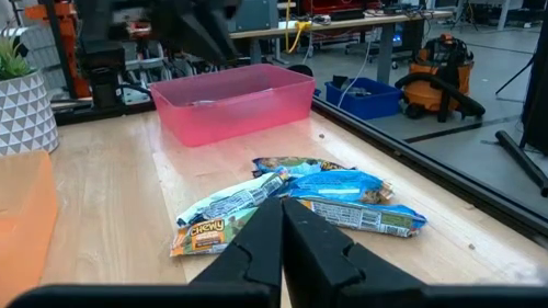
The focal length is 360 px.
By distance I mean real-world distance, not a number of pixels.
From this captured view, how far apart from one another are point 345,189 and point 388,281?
33.0 cm

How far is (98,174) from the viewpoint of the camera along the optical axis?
0.480 metres

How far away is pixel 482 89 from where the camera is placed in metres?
3.669

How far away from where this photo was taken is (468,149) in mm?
2506

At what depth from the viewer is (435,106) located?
2961 millimetres

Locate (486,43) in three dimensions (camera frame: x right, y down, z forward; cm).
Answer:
(317.5, -166.8, 554.6)

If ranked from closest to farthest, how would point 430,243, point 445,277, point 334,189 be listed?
point 445,277 → point 430,243 → point 334,189

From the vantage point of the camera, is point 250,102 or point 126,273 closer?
point 126,273

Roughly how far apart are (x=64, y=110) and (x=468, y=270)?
2.358 feet

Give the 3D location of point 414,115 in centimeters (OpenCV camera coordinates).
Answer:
(116.8, -32.1, 305.3)

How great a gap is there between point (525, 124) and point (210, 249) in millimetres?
2812

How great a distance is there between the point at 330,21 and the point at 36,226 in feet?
9.466

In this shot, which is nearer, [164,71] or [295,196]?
[295,196]

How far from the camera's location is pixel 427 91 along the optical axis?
9.649 ft

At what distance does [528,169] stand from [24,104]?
99.06 inches

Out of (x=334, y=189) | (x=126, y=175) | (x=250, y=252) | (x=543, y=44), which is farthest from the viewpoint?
(x=543, y=44)

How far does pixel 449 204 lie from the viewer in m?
0.394

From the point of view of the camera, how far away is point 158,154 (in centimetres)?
53.3

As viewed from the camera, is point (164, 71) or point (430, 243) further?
point (164, 71)

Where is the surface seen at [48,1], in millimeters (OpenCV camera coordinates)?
(-1621, -1098, 2403)

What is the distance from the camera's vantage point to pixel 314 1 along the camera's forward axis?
4.568 m

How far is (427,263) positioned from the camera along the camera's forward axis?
0.317 meters

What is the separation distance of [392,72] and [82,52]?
3.542 metres
